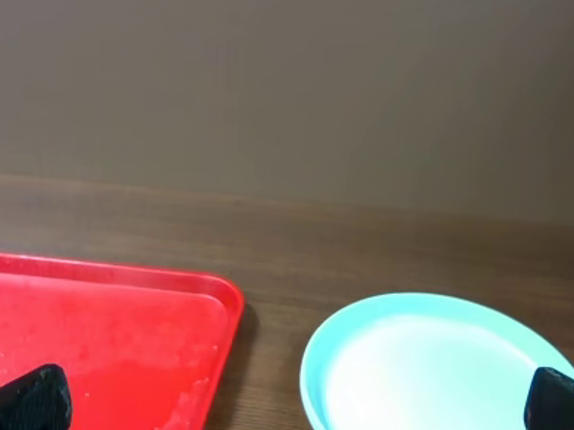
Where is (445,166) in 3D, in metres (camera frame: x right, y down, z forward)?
(0.199, -0.061, 0.593)

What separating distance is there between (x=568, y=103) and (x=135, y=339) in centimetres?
52.9

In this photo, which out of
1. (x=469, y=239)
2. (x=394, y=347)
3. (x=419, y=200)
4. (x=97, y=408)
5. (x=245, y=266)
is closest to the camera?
(x=97, y=408)

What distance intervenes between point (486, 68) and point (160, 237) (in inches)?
16.44

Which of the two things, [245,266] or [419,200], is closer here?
[245,266]

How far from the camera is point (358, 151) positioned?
0.600m

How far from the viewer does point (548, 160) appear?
0.573 meters

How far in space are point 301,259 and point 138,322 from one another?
0.581ft

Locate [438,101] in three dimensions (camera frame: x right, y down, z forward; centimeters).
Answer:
(18.1, -13.5, 56.4)

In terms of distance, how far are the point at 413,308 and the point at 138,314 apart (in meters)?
0.228

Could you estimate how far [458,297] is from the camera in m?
0.445

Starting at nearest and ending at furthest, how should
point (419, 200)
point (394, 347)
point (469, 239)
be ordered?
1. point (394, 347)
2. point (469, 239)
3. point (419, 200)

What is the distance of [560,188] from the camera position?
0.585 metres

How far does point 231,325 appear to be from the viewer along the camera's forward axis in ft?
1.255

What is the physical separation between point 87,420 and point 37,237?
0.284 metres

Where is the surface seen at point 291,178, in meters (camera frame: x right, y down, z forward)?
(0.006, -0.048, 0.626)

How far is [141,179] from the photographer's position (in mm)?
658

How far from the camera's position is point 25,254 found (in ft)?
1.598

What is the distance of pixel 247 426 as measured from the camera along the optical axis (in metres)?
0.305

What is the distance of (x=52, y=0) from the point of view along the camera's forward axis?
58.0cm

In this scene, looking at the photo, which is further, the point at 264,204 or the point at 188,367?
the point at 264,204

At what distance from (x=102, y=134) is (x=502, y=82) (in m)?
0.509

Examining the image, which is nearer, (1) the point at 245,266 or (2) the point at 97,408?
(2) the point at 97,408
